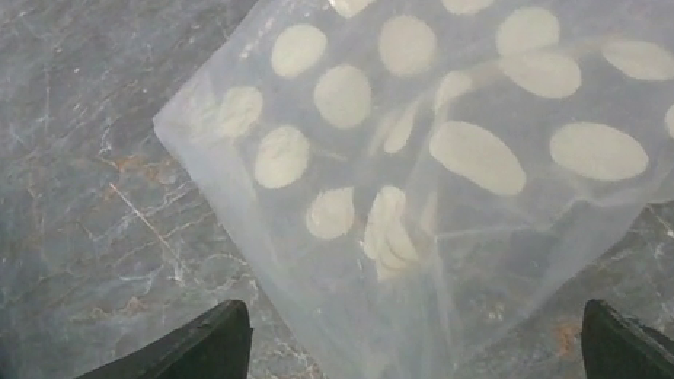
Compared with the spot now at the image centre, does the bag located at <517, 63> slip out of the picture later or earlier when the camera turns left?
Earlier.
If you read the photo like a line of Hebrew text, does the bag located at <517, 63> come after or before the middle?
Before.
